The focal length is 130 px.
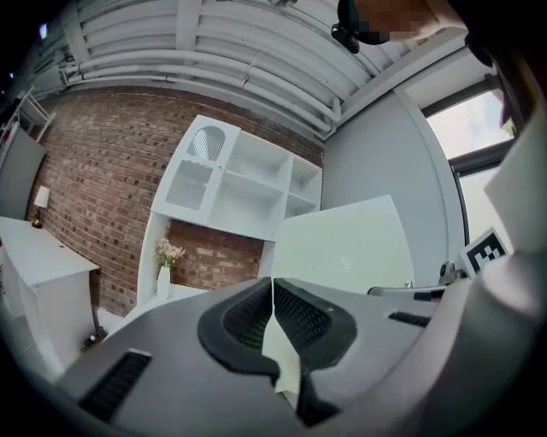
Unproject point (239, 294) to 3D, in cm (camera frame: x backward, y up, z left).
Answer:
(-7.5, -5.2, 2.2)

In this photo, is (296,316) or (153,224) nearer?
(296,316)

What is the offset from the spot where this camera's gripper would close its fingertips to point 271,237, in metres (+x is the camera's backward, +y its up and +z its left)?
(-0.667, -0.076, 0.020)

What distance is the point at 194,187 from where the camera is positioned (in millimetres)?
598

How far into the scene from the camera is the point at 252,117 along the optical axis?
1.201 meters

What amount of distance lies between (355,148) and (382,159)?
0.370 meters

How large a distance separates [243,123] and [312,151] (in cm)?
89.2

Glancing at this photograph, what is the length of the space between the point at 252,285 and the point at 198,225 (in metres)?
0.925

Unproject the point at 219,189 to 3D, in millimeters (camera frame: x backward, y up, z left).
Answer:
(-695, 157, 309)

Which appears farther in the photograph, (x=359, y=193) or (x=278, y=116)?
(x=278, y=116)

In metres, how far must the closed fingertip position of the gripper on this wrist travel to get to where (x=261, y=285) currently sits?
0.024

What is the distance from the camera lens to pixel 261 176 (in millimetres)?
1043

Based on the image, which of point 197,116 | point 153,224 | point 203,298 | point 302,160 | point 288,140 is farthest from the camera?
point 288,140

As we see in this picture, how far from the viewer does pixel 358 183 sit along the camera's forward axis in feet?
3.488

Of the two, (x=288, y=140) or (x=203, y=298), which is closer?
(x=203, y=298)

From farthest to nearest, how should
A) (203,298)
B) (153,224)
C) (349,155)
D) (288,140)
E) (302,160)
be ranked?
1. (288,140)
2. (349,155)
3. (302,160)
4. (153,224)
5. (203,298)

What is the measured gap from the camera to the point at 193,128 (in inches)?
24.24

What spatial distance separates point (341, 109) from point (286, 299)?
194.3cm

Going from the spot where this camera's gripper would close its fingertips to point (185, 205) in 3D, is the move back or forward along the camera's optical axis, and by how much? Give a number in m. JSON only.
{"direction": "forward", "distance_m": 0.461}

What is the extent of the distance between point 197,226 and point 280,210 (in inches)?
23.77

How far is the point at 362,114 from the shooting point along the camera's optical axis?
1.095 metres

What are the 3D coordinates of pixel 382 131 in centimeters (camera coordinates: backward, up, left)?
(-87.8, 81.3, -104.4)

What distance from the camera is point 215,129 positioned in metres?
0.674

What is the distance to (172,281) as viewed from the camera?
2.363 feet

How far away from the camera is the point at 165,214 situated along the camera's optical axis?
52.2cm

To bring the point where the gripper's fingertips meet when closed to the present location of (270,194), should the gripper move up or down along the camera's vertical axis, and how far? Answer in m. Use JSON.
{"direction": "up", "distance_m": 0.213}

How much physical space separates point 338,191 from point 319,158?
22.37 inches
